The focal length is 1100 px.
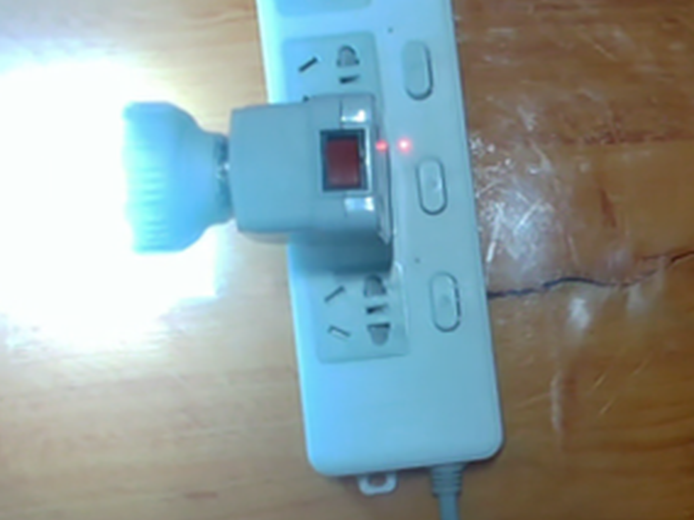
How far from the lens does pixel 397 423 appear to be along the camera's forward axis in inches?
15.49

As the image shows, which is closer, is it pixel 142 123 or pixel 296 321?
pixel 142 123

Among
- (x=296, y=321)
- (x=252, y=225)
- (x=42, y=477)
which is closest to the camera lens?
(x=252, y=225)

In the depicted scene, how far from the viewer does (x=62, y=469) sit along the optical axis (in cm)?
43.1

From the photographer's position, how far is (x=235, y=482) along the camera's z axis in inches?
16.67

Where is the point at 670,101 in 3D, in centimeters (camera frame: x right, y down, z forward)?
(12.5, -6.2, 42.4)

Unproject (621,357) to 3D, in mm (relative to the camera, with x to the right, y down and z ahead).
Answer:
(105, 37, 414)

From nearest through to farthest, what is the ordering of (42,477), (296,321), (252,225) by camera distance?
1. (252,225)
2. (296,321)
3. (42,477)

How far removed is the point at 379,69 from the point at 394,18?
0.064 feet

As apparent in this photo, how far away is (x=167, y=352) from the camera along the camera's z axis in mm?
432

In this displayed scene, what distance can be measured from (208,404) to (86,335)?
5.4 centimetres

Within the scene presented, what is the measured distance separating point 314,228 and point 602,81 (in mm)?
152

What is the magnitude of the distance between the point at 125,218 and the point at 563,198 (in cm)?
16.8

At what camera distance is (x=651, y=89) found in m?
0.425

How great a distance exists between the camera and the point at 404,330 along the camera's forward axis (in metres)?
0.396

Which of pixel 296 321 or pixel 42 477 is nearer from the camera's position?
pixel 296 321

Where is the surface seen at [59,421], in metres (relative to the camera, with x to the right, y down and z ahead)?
(-0.110, 0.062, 0.433)

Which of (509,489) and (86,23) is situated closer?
(509,489)

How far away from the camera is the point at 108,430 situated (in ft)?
1.414

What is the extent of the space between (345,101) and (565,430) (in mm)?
158

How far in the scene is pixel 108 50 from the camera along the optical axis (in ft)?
1.471

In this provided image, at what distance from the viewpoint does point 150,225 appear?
0.352 metres

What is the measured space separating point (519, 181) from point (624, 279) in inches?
2.18
